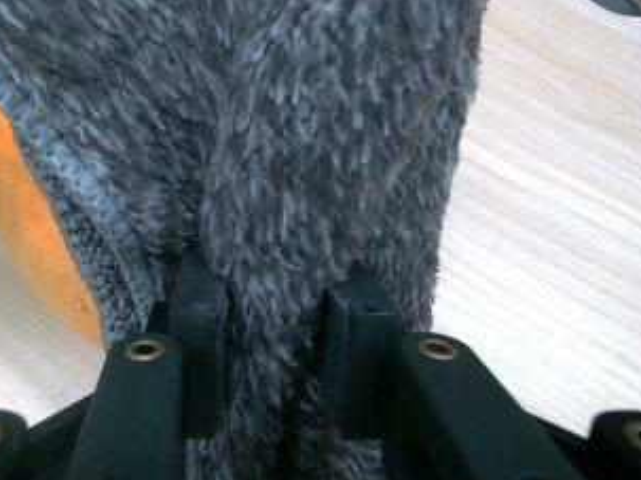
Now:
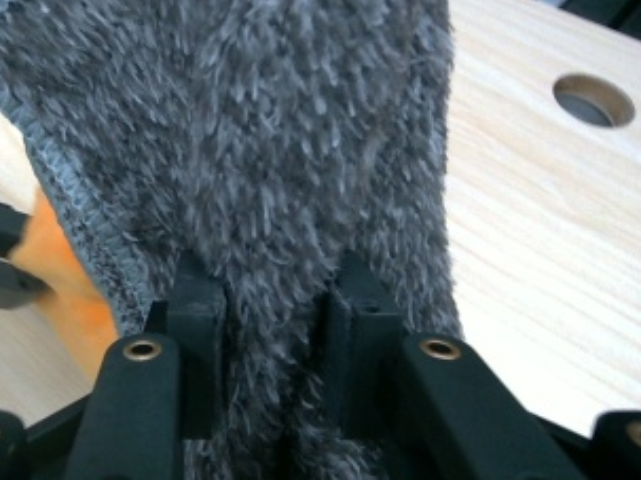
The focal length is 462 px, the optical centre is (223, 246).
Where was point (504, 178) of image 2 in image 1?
[513, 79]
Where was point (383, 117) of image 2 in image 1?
moved
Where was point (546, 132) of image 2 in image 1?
[565, 25]
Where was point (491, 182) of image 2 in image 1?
[498, 84]
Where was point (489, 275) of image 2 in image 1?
[490, 185]
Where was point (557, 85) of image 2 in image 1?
out of view
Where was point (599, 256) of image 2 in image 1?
[615, 161]
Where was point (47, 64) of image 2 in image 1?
moved
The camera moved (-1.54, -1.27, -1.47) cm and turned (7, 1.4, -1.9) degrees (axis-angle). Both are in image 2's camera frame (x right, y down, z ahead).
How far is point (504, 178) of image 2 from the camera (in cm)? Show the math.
Same point in image 1: (513, 79)
Lens distortion: small
With the camera's turn undone = (513, 79) rotated by (-7, -1.4, 1.9) degrees = (492, 151)
Shift in y = 151 − 178 = -27 px
Pixels from centre = 151 − 246 = -95 px
Depth = (focal length × move down − pixels from centre × move ahead) / shift = (462 × (-1.27) − (-95) × (-1.47)) / (-27) = (-586.74 − 139.65) / (-27) = -726.39 / (-27) = 26.9 cm
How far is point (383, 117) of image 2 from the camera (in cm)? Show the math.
Same point in image 1: it moved, so can't triangulate
Estimated depth ≈ 7.6 cm
